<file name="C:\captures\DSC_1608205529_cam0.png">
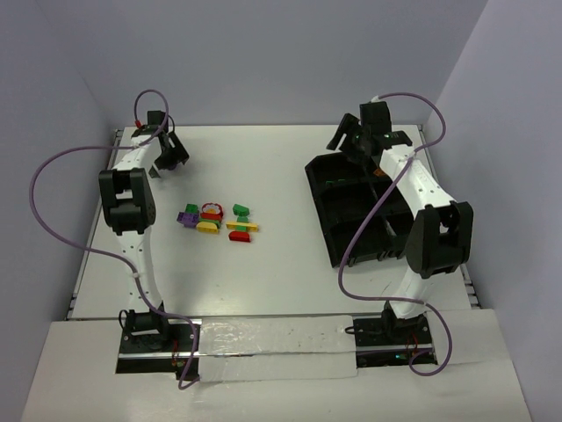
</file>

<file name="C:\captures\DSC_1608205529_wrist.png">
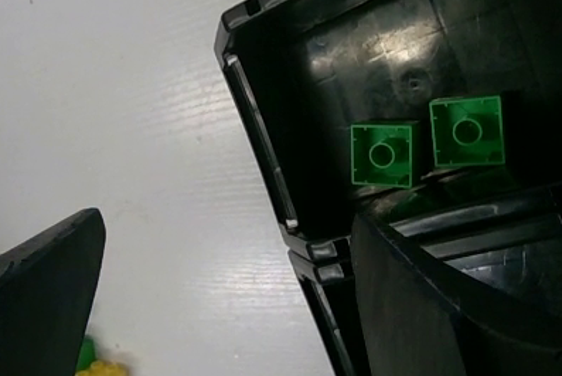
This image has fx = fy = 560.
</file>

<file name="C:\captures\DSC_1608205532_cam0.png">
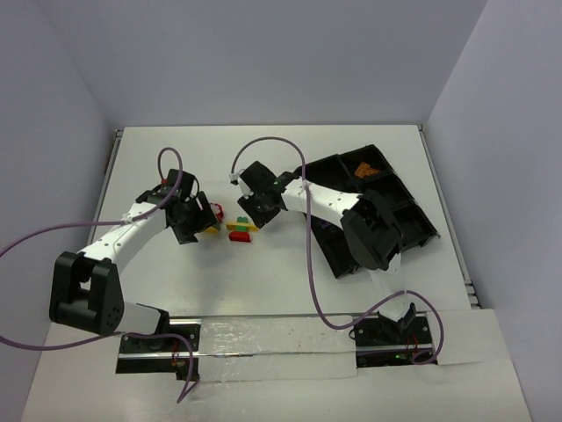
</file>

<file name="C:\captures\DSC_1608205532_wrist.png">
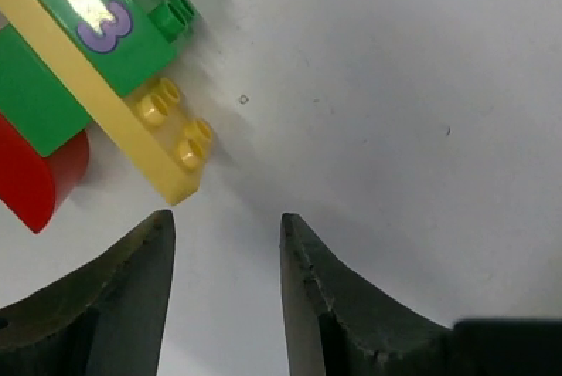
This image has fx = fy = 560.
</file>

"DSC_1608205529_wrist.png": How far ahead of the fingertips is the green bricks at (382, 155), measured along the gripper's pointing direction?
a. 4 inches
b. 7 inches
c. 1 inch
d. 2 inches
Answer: a. 4 inches
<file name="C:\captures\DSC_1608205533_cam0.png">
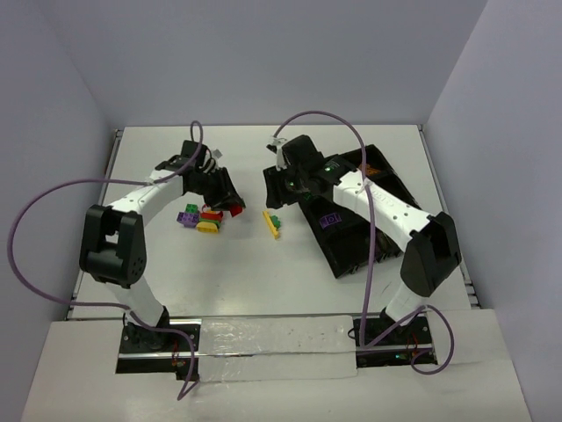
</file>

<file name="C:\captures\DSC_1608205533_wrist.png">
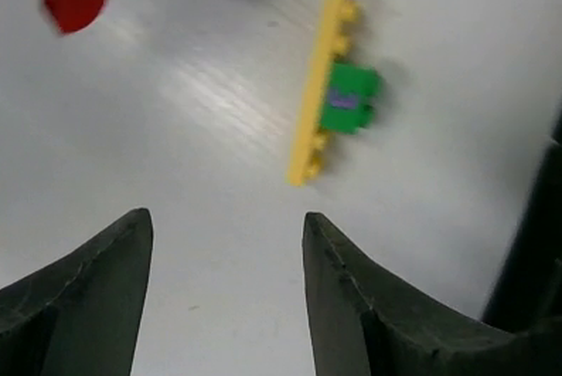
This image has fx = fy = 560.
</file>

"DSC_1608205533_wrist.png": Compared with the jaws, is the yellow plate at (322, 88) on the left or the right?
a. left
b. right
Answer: b. right
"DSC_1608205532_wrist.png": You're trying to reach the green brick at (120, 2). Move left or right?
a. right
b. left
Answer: b. left
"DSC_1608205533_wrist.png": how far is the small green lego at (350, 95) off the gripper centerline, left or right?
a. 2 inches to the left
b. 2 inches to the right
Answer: b. 2 inches to the right
